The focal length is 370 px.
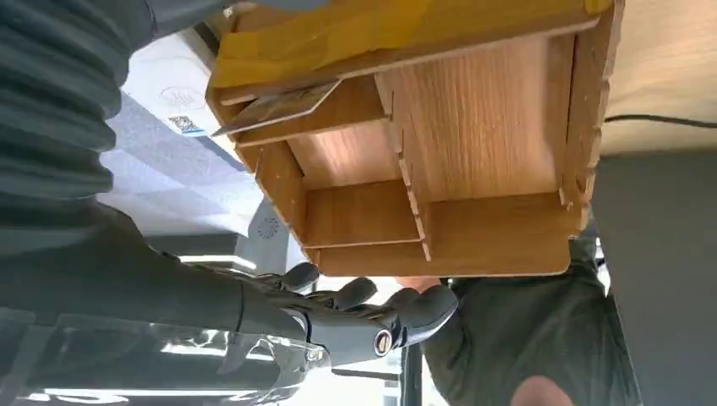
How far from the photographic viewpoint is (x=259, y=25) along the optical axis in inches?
8.69

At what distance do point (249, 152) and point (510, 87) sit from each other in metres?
0.167

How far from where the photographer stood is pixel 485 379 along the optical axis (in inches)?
31.06

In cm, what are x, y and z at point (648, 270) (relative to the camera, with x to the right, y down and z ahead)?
(22.8, 5.1, 28.5)

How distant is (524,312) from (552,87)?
714 mm

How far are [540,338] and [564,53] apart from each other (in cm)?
73.9

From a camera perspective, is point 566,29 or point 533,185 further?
point 533,185

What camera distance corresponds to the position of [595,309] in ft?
2.620

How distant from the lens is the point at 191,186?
2.367 m

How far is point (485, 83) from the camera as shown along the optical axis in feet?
0.711

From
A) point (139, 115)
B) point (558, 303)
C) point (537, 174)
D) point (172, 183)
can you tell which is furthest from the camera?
point (172, 183)

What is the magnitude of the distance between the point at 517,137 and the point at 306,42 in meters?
0.146

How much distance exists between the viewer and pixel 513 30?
0.514 ft

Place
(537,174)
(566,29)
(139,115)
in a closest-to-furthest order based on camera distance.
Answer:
(566,29) → (537,174) → (139,115)

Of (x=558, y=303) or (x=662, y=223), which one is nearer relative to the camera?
(x=662, y=223)

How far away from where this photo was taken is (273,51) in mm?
204

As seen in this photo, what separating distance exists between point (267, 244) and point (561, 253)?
1.237m

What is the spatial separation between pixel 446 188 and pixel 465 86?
0.086 metres

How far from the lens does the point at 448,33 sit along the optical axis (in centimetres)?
16.7

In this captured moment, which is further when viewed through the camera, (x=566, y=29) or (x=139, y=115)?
(x=139, y=115)

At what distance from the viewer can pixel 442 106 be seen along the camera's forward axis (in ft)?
0.761

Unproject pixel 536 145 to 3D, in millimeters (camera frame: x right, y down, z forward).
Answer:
(117, -40, 241)

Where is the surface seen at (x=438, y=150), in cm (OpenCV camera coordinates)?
(5.6, -3.9, 25.8)
